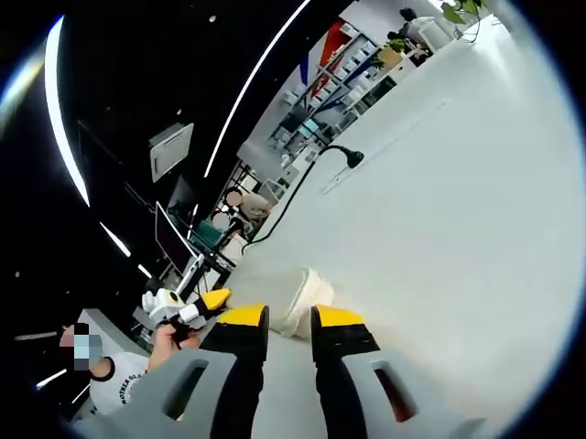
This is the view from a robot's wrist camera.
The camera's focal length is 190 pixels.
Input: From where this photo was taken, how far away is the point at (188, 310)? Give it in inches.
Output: 10.2 inches.
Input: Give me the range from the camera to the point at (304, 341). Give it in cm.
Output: 13.2 centimeters.
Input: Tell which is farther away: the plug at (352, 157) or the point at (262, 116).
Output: The point at (262, 116).
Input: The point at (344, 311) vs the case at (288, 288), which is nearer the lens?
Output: The point at (344, 311).
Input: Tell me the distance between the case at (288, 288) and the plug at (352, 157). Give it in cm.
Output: 26.8 centimeters.
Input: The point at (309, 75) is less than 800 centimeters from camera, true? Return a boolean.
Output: True
